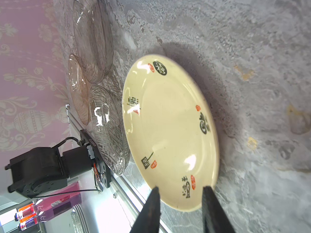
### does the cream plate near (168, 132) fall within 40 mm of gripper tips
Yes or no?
No

